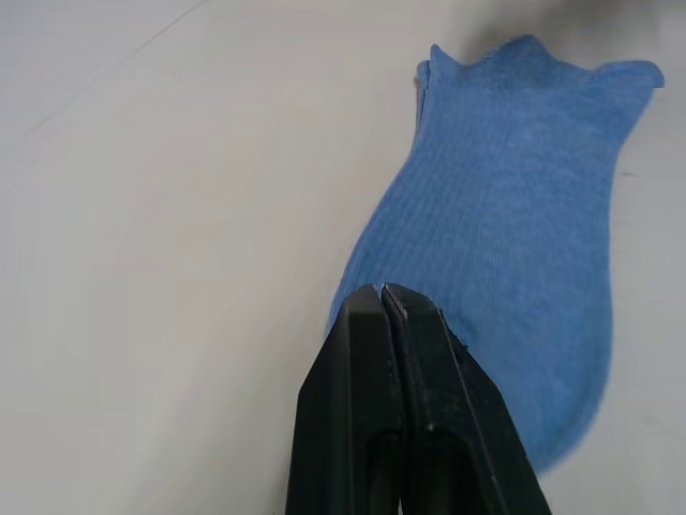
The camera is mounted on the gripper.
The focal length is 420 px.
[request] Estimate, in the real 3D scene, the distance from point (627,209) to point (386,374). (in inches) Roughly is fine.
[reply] 6 inches
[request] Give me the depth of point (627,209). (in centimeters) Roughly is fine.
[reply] 16 centimeters
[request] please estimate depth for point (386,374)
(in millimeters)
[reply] 63 millimeters
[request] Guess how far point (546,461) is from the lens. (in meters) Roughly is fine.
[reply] 0.10 meters
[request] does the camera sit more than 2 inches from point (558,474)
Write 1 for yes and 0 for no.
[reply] 1
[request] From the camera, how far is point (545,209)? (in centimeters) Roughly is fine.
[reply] 14 centimeters
